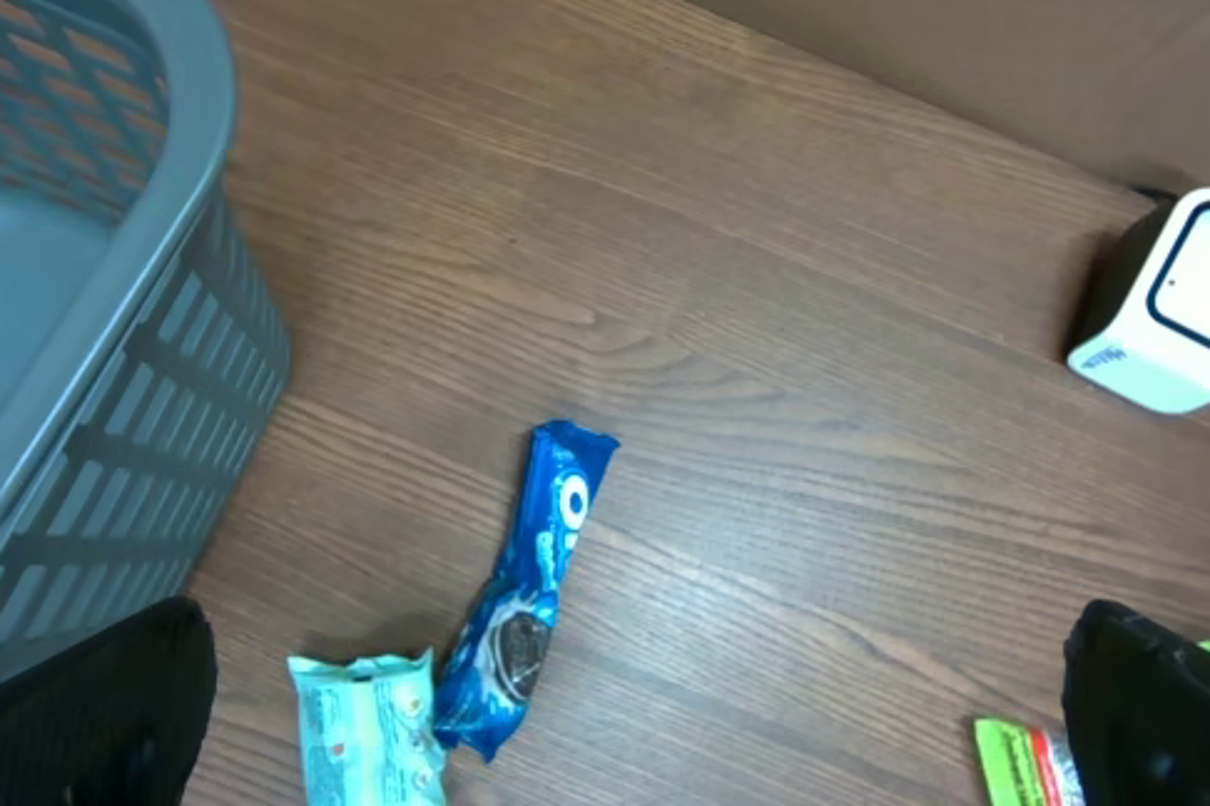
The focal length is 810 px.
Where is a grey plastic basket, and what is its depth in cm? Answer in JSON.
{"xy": [58, 337], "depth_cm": 21.5}
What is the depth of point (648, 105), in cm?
57.1
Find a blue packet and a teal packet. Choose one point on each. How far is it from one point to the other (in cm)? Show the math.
Blue packet: at (494, 665), depth ≈ 42.9 cm
Teal packet: at (367, 742), depth ≈ 40.9 cm
Offset in the image plane ≈ 7.0 cm
Depth offset = 42.9 - 40.9 = 2.0 cm
Total distance = sqrt(offset in the image plane^2 + depth offset^2) = sqrt(7.0^2 + 2.0^2) = 7.3 cm
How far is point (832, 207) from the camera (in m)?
0.568
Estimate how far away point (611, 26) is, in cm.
58.5
